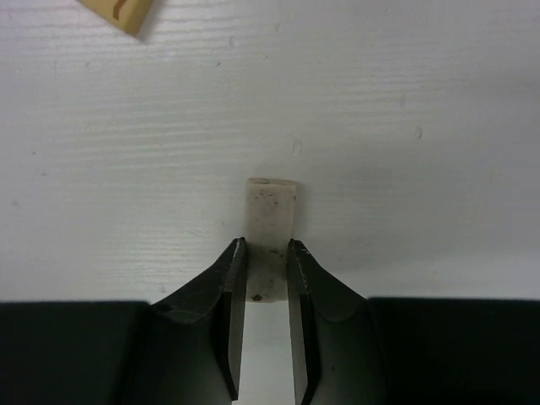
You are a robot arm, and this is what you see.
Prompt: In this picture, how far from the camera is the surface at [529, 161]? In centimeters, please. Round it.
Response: 15 cm from the camera.

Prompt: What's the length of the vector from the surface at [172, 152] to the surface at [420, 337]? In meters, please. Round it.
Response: They're about 0.13 m apart.

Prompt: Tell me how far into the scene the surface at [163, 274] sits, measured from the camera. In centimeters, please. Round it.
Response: That's 16 cm.

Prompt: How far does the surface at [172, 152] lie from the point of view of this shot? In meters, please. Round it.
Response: Its depth is about 0.14 m.

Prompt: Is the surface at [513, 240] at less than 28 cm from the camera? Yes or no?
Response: yes

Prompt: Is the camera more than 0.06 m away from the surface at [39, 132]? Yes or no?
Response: yes

